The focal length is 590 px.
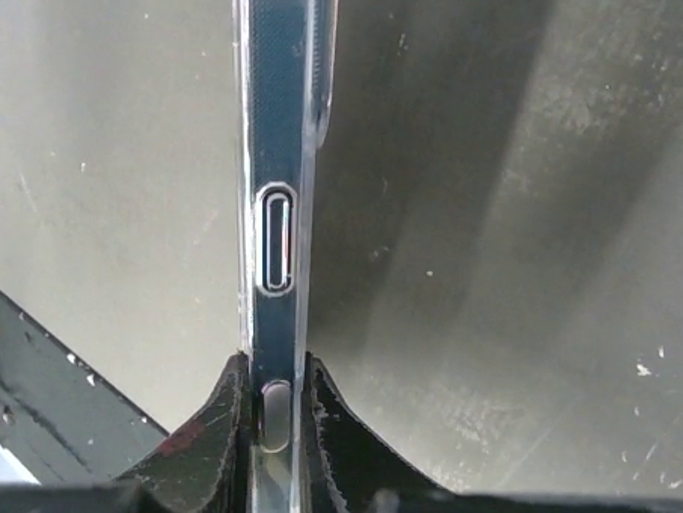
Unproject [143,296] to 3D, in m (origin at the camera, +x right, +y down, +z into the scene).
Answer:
(-0.081, 0.016, 0.236)

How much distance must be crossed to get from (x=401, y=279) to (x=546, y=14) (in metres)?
0.073

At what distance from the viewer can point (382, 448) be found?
0.291 ft

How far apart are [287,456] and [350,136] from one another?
0.086 m

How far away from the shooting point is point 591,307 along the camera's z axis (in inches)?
5.49

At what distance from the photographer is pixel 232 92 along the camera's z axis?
18.1cm

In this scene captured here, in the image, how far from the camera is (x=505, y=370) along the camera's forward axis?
6.13 inches

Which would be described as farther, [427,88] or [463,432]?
[463,432]

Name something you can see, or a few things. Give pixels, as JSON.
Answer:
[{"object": "clear phone case", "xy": [273, 147]}]

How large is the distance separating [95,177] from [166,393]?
95mm

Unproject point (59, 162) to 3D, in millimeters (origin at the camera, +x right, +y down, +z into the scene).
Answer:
(-119, -40, 243)

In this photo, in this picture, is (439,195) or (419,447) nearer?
(439,195)

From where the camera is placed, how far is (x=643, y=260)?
0.430ft

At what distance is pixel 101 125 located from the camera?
0.221m

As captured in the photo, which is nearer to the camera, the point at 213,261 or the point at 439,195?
the point at 439,195

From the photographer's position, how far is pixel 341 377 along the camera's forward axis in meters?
0.189

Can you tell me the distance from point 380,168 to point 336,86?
0.025 m

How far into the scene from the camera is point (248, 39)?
84 mm
